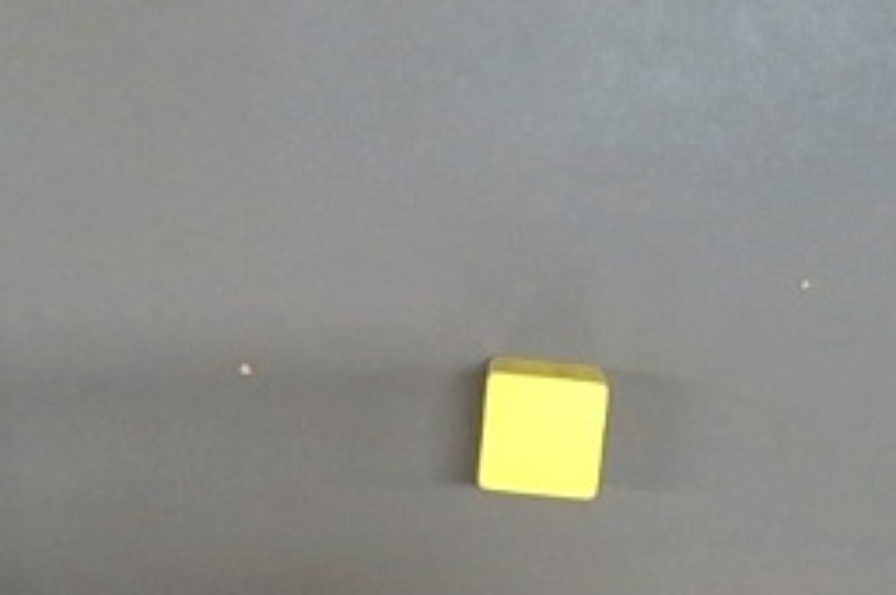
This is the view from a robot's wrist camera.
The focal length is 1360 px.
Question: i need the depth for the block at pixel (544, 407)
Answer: I'd estimate 554 millimeters.

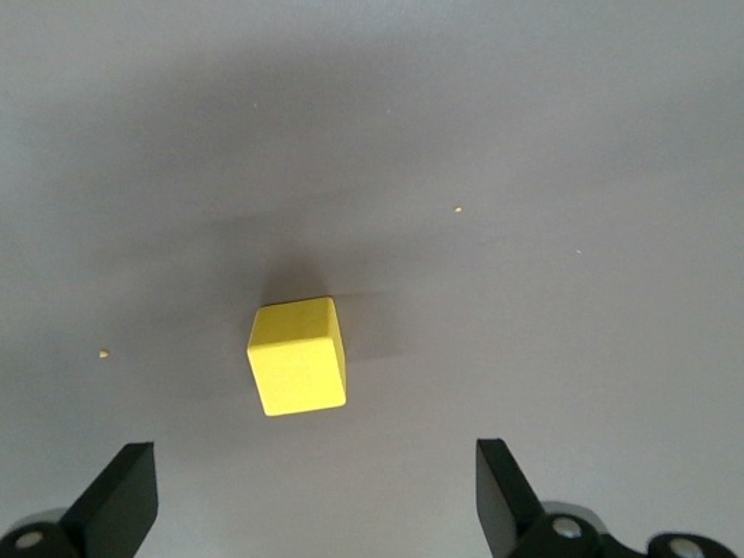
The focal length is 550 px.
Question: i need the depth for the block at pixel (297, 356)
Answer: I'd estimate 309 millimeters.

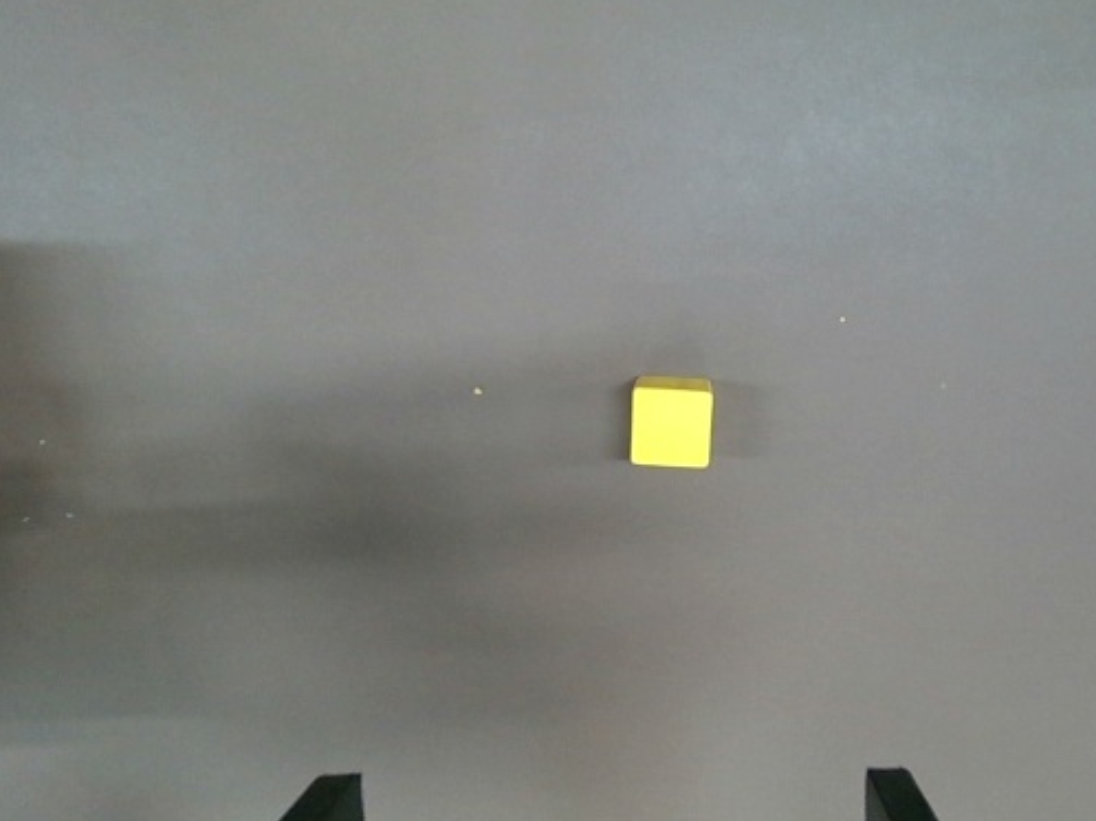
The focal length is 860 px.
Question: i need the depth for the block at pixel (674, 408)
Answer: I'd estimate 529 millimeters.

